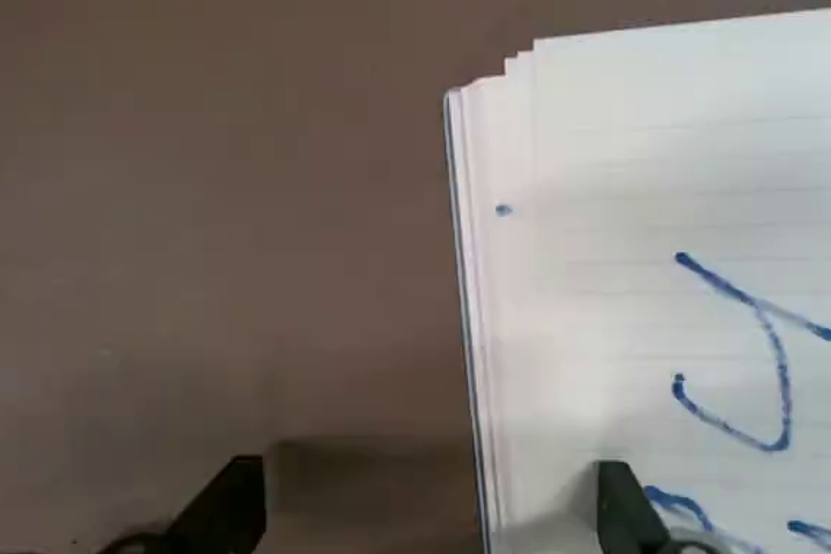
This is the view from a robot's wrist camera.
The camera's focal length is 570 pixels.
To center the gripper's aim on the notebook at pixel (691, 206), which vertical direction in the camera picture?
Up
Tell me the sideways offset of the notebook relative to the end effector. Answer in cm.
6.4 centimetres to the right
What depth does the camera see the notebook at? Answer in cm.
Approx. 13.6 centimetres
